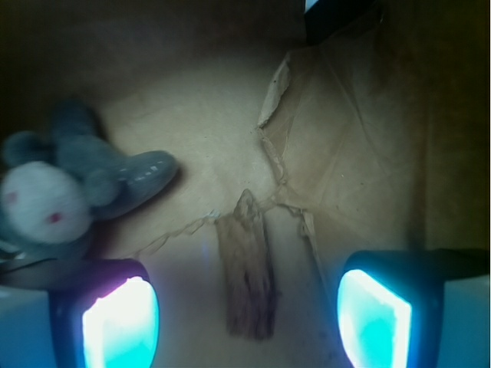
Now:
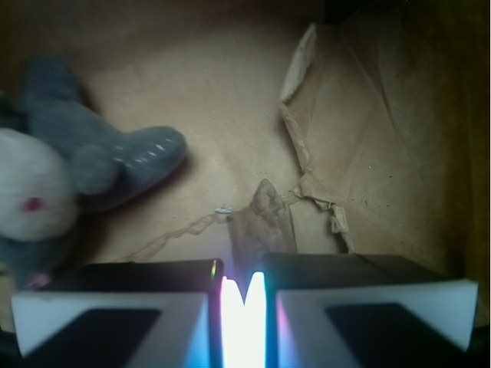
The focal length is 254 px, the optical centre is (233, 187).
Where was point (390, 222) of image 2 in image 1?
[358, 225]
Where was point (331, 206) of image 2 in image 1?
[302, 212]
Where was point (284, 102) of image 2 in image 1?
[260, 127]
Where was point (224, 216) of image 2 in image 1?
[212, 220]
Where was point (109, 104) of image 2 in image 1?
[118, 127]
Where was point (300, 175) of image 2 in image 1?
[277, 185]
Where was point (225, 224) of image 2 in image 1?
[214, 226]
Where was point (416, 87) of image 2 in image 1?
[387, 103]
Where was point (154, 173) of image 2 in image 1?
[153, 189]
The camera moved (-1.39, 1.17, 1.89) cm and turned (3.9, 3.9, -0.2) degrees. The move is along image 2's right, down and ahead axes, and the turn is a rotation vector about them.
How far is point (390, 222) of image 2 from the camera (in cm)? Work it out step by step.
Same point in image 1: (358, 225)
Lens distortion: too large to triangulate
Depth ≈ 10.3 cm
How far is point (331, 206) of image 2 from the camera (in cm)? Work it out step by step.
Same point in image 1: (302, 212)
Lens distortion: small
With the camera's turn undone = (302, 212) rotated by (-3.9, -3.9, 0.2) degrees = (284, 229)
Shift in x = 284 − 331 = -47 px
Pixels from centre = 284 − 233 = 51 px
Depth = (focal length × move right − pixels from centre × move ahead) / shift = (254 × (-1.39) − 51 × 1.89) / (-47) = (-353.06 − 96.39) / (-47) = -449.45 / (-47) = 9.6 cm
